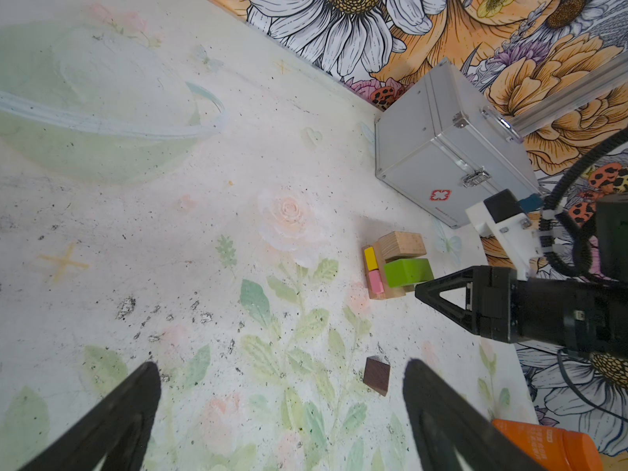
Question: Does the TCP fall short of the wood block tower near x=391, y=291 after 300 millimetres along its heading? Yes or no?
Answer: No

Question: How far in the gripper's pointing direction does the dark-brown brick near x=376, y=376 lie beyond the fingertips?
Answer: 15.4 centimetres

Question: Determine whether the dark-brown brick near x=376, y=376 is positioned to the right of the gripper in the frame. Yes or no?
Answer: Yes

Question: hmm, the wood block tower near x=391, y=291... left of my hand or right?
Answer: Right

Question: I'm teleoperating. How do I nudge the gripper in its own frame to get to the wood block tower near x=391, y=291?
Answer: Right: 14.8 centimetres, then down: 14.4 centimetres, then forward: 21.7 centimetres

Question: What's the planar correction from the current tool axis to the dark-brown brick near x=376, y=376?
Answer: Right: 11.8 centimetres, then down: 21.6 centimetres

